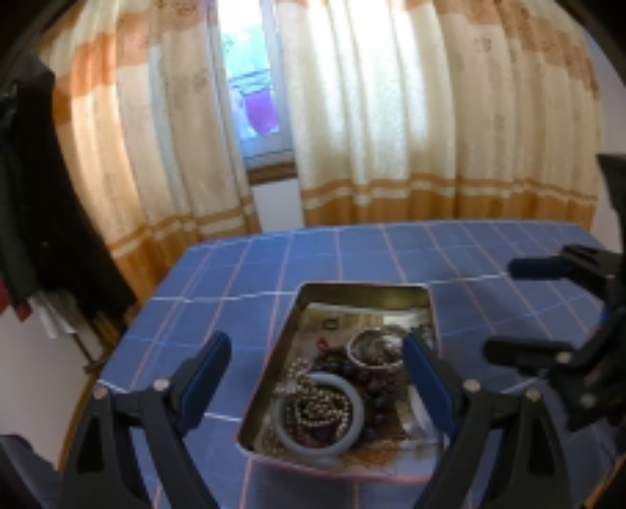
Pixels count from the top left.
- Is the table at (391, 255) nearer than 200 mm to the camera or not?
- nope
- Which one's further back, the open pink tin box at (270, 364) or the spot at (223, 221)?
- the spot at (223, 221)
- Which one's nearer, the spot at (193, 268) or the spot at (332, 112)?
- the spot at (193, 268)
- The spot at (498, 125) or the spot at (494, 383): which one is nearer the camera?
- the spot at (494, 383)
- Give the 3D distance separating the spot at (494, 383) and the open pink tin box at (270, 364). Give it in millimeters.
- roughly 225 mm
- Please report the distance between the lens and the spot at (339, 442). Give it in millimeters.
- roughly 142 mm
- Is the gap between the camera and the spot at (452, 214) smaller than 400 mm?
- nope
